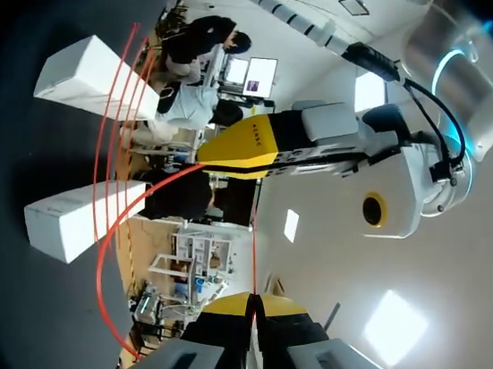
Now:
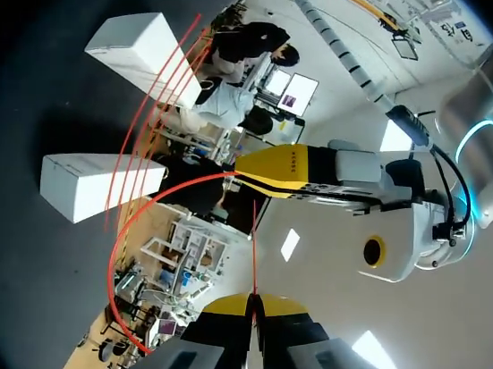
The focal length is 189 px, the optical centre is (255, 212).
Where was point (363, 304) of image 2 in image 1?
[377, 264]
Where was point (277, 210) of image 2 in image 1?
[270, 195]
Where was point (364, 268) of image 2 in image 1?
[369, 230]
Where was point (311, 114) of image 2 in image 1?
[278, 93]
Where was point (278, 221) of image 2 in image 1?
[274, 205]
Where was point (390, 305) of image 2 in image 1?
[404, 259]
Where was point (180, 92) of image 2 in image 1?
[137, 105]
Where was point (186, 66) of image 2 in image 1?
[136, 78]
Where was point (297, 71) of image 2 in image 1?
[253, 54]
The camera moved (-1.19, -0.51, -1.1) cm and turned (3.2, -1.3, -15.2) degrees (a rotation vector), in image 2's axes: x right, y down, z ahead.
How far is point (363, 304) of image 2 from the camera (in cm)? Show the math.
Same point in image 1: (377, 264)
Lens distortion: too large to triangulate
Depth ≈ 152.3 cm
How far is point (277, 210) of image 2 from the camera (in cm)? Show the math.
Same point in image 1: (270, 195)
Lens distortion: small
With the camera's turn undone = (270, 195) rotated by (-3.2, 1.3, 15.2) degrees = (277, 211)
Disparity in y = 211 − 210 = 1 px, too small to triangulate
Depth ≈ 561.3 cm
